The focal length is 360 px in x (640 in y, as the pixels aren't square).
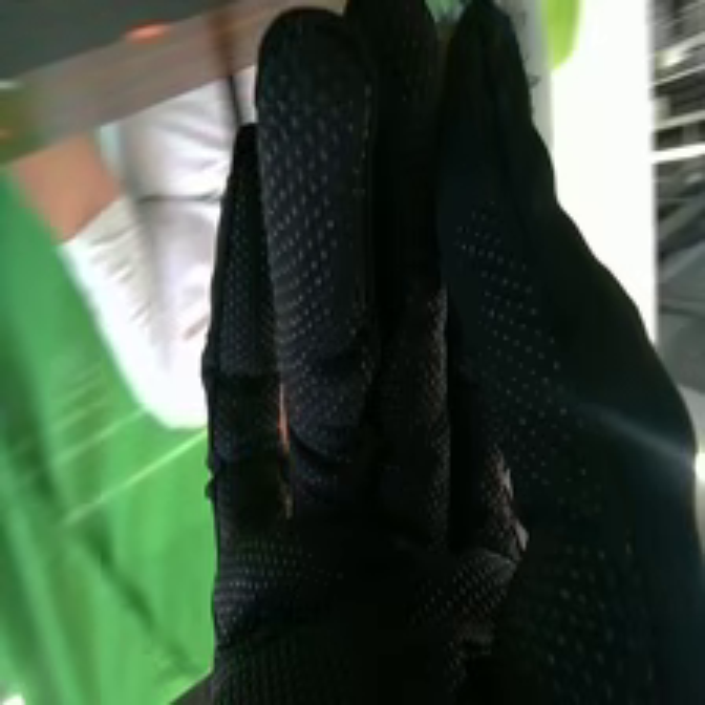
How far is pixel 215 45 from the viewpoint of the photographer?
0.307 meters

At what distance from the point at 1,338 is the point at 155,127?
0.952 meters

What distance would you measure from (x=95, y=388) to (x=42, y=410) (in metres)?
0.151

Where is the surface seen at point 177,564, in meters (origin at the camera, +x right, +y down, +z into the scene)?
(-0.735, 0.500, 1.459)

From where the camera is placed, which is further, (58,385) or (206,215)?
(58,385)

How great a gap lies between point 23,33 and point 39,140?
164 mm

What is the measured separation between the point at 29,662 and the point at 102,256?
1208 millimetres

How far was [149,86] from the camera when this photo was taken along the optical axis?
321 millimetres

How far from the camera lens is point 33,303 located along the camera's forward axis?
1128 mm

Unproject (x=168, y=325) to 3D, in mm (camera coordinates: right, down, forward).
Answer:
(-357, -26, 674)

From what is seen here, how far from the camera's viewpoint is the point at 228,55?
0.337 m

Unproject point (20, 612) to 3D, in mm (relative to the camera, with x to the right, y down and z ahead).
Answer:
(-1173, 516, 1237)

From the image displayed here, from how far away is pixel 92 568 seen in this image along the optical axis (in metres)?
1.318

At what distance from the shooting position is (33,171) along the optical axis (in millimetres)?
542

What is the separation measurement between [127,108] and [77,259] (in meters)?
0.381

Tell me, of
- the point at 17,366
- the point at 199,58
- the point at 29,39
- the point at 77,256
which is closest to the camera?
the point at 29,39

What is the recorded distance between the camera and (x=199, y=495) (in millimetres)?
1477

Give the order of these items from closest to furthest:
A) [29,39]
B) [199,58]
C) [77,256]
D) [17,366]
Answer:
[29,39] → [199,58] → [77,256] → [17,366]

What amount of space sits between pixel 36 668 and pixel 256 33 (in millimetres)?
1636

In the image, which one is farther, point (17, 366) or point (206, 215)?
point (17, 366)

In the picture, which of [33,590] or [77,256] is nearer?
[77,256]

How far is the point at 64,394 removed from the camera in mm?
1204

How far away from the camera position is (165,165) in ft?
2.001
